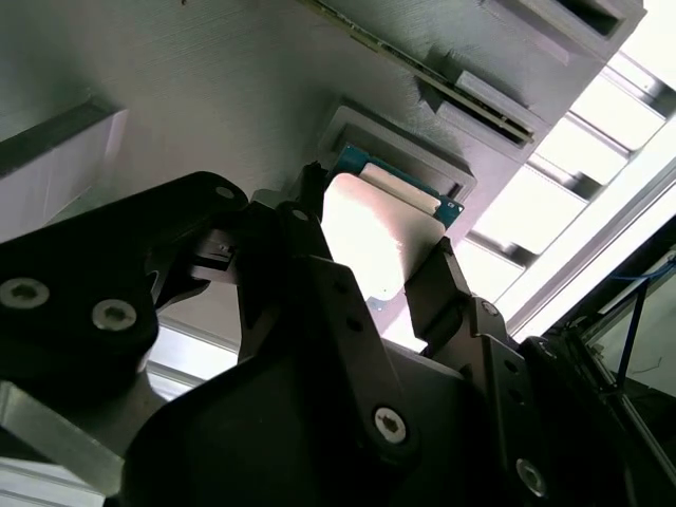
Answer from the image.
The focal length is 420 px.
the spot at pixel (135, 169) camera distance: 16.4 cm
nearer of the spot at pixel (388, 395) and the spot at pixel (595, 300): the spot at pixel (388, 395)
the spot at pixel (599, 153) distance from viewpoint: 16.4 cm
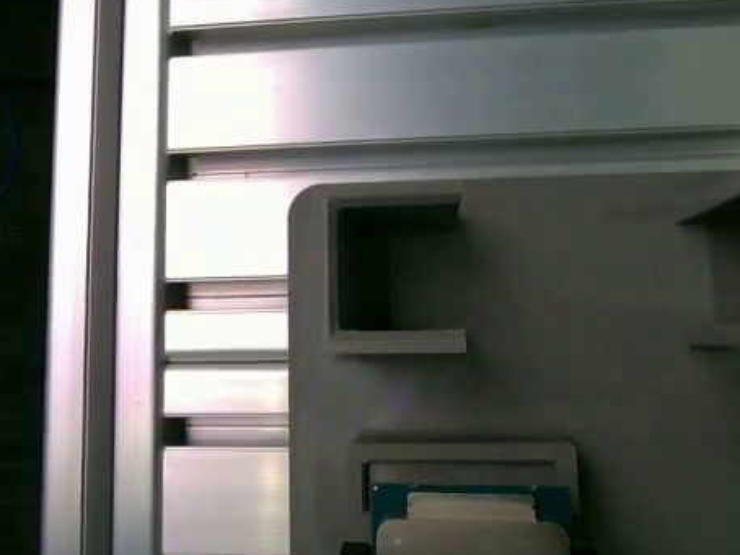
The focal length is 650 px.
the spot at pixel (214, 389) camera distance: 18.4 cm
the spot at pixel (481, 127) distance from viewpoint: 18.2 cm
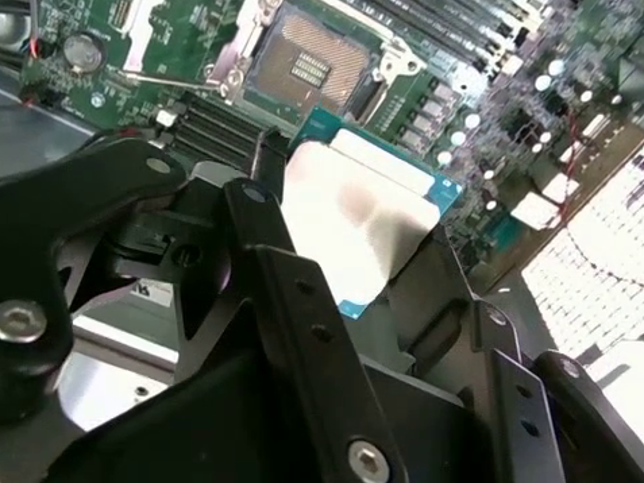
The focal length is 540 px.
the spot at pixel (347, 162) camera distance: 14.9 cm
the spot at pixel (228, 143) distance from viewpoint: 31.1 cm
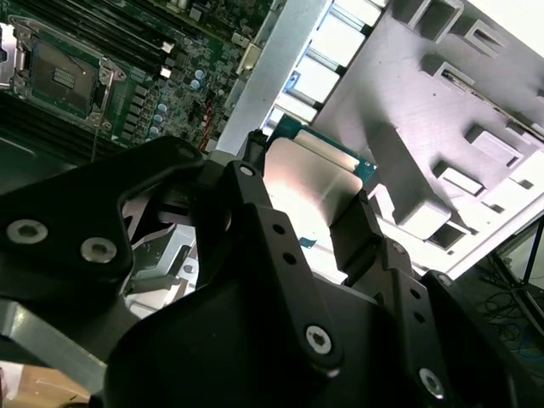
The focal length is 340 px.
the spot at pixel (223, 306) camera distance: 7.1 cm
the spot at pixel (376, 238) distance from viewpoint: 13.0 cm
